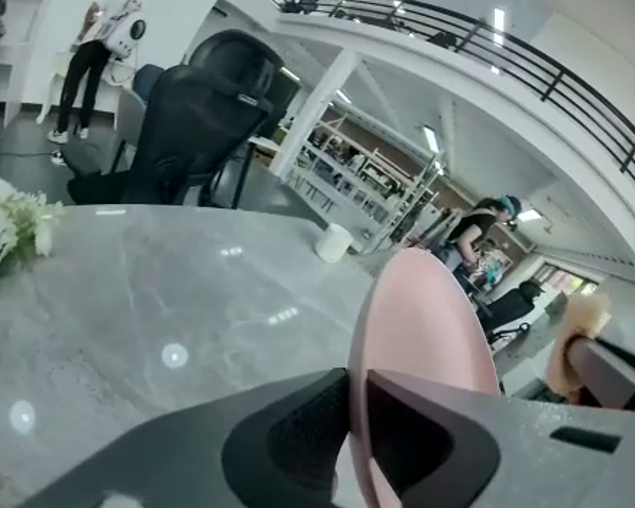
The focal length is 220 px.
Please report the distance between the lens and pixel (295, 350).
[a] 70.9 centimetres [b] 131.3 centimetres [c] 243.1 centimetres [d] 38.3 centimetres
d
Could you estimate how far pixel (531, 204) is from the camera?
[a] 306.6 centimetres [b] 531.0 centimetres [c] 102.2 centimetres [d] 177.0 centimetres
a
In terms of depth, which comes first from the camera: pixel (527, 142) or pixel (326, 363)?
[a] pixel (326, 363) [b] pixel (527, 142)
a
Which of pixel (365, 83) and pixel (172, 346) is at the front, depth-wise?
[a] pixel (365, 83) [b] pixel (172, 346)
b
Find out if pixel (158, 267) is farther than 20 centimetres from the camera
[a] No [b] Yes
b
